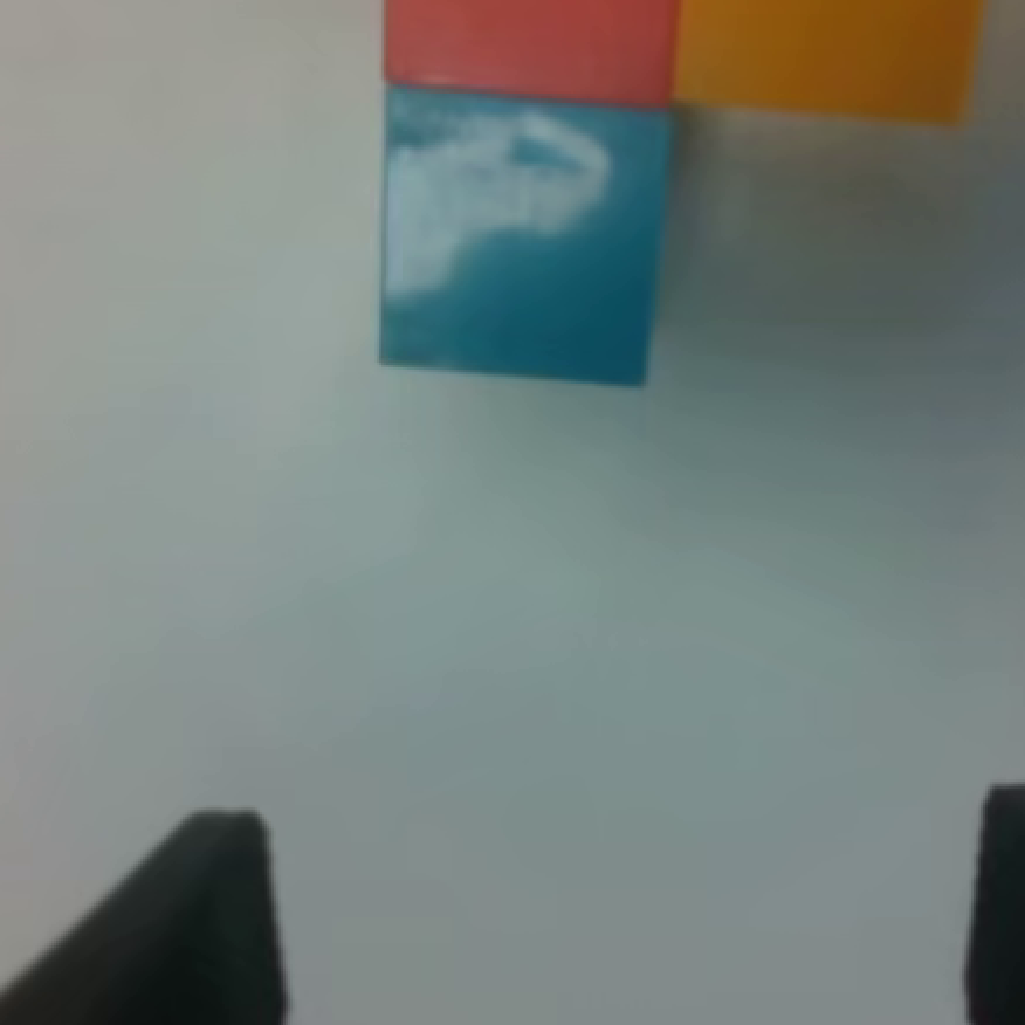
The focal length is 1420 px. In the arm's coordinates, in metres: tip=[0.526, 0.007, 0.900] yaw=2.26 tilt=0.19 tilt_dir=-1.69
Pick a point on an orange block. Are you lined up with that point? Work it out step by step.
Orange block: at (803, 26)
Where the gripper would land: (651, 469)
Offset right in the picture ≈ 0.020 m
Offset up in the picture ≈ 0.073 m
Picture right, in the arm's axes = (cos(yaw), sin(yaw)) = (cos(2.26), sin(2.26)) = (-0.636, 0.772)
Picture up, in the arm's axes = (-sin(yaw), cos(yaw)) = (-0.772, -0.636)
Move = offset right × picture right + offset up × picture up = 0.020 × (-0.636, 0.772) + 0.073 × (-0.772, -0.636) = (-0.069, -0.031) m
New position = tip + move = (0.526, 0.007) + (-0.069, -0.031) = (0.457, -0.024) m
Length of the move = √((-0.069)² + (-0.031)²) = 0.076 m
Lined up (within 0.02 m)? 0.076 ≥ 0.02, so no
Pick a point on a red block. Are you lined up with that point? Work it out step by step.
Red block: at (506, 19)
Where the gripper would land: (651, 469)
Offset right in the picture ≈ -0.020 m
Offset up in the picture ≈ 0.073 m
Picture right, in the arm's axes = (cos(yaw), sin(yaw)) = (cos(2.26), sin(2.26)) = (-0.636, 0.772)
Picture up, in the arm's axes = (-sin(yaw), cos(yaw)) = (-0.772, -0.636)
Move = offset right × picture right + offset up × picture up = -0.020 × (-0.636, 0.772) + 0.073 × (-0.772, -0.636) = (-0.044, -0.062) m
New position = tip + move = (0.526, 0.007) + (-0.044, -0.062) = (0.482, -0.055) m
Length of the move = √((-0.044)² + (-0.062)²) = 0.076 m
Lined up (within 0.02 m)? 0.076 ≥ 0.02, so no
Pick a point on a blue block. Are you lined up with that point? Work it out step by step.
Blue block: at (523, 202)
Where the gripper would land: (651, 469)
Offset right in the picture ≈ -0.018 m
Offset up in the picture ≈ 0.049 m
Picture right, in the arm's axes = (cos(yaw), sin(yaw)) = (cos(2.26), sin(2.26)) = (-0.636, 0.772)
Picture up, in the arm's axes = (-sin(yaw), cos(yaw)) = (-0.772, -0.636)
Move = offset right × picture right + offset up × picture up = -0.018 × (-0.636, 0.772) + 0.049 × (-0.772, -0.636) = (-0.026, -0.045) m
New position = tip + move = (0.526, 0.007) + (-0.026, -0.045) = (0.500, -0.038) m
Length of the move = √((-0.026)² + (-0.045)²) = 0.052 m
Lined up (within 0.02 m)? 0.052 ≥ 0.02, so no
